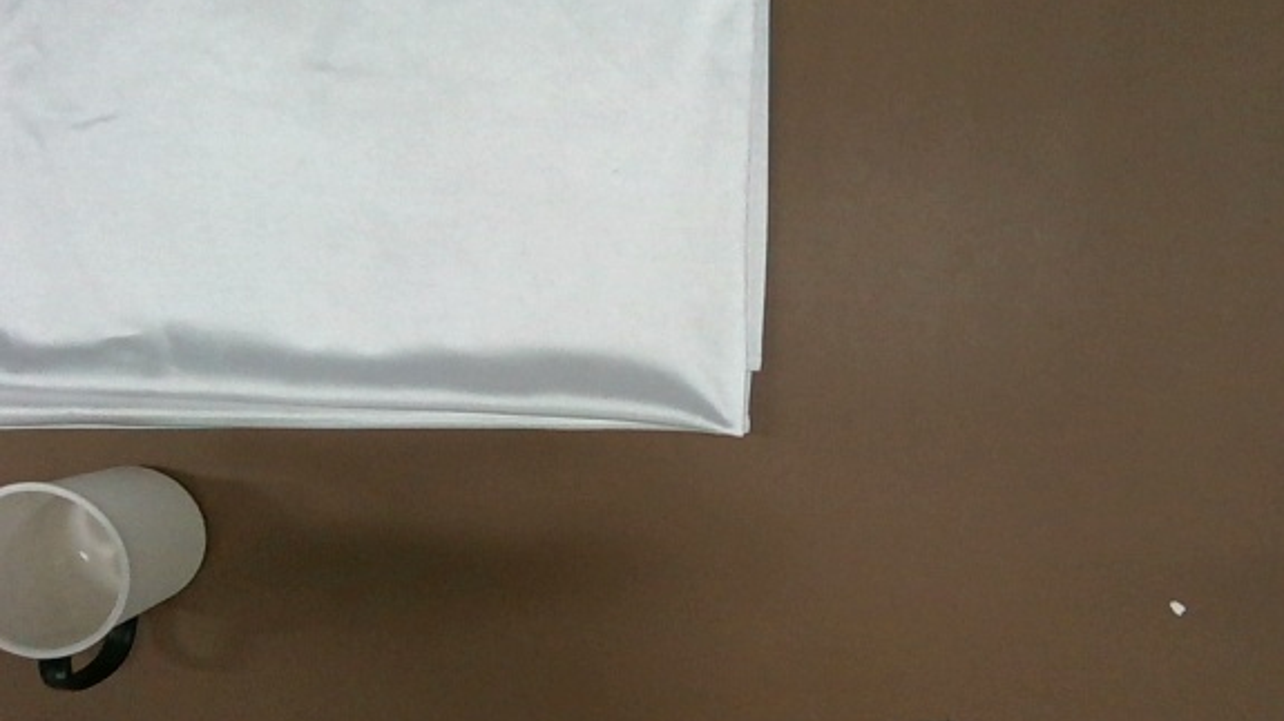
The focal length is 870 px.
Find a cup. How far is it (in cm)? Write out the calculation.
Location: (141, 543)
Edges: (102, 472), (102, 677)
Size in the image = 677 - 472 = 205 px
Physical size: about 11.4 cm
Depth = focal length * physical size / size in the image = 870 * 11.4 / 205 = 48.4 cm
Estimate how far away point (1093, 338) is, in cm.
53.5
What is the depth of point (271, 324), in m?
0.519
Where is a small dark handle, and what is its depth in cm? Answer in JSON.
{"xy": [56, 670], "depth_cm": 45.4}
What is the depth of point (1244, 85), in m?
0.520
